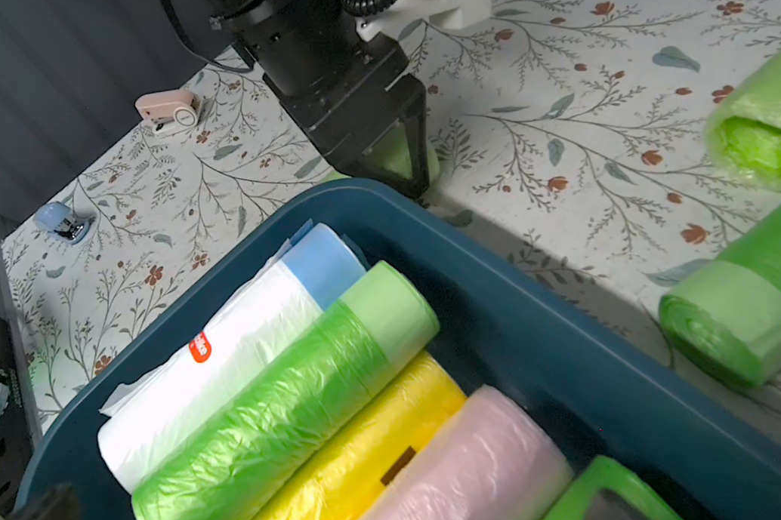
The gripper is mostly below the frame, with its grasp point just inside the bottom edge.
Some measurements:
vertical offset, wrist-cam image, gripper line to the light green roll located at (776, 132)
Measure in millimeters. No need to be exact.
17 up

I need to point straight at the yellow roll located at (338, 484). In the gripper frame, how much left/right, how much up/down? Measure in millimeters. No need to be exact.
1 right; 102 down

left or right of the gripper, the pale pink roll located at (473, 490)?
right

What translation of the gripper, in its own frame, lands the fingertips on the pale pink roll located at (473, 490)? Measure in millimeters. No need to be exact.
51 right; 79 down; 67 forward

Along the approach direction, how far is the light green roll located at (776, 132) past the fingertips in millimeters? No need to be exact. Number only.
181

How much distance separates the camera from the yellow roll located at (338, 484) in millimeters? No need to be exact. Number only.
220

